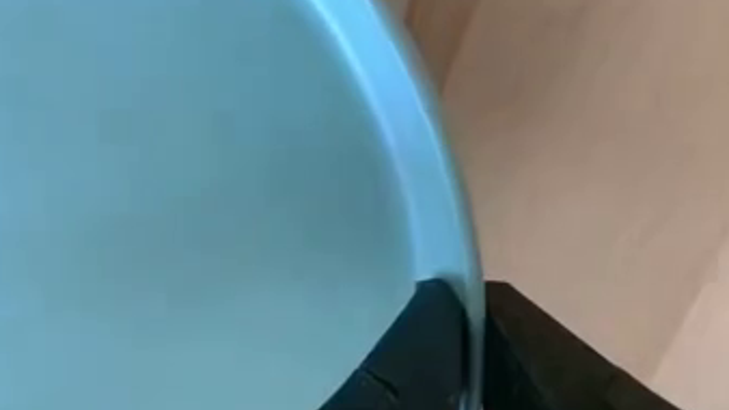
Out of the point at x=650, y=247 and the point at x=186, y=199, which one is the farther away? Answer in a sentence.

Of the point at x=650, y=247 and the point at x=186, y=199, the one farther from the camera is the point at x=650, y=247.

